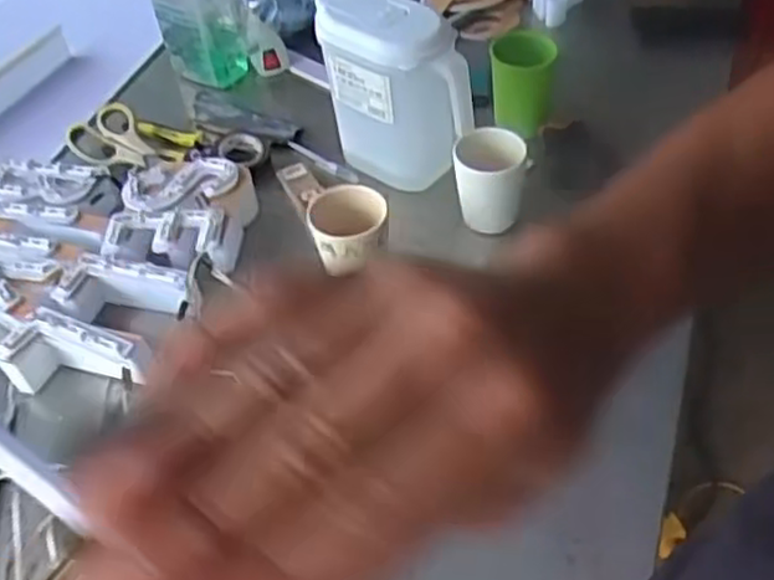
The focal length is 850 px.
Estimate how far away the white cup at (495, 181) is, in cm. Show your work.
Endpoints: (490, 126), (490, 236)
Actual size ≈ 11.3 cm
Apparent size = 236 - 126 = 110 px
Depth = focal length · actual size / apparent size = 850 · 11.3 / 110 = 87.3 cm
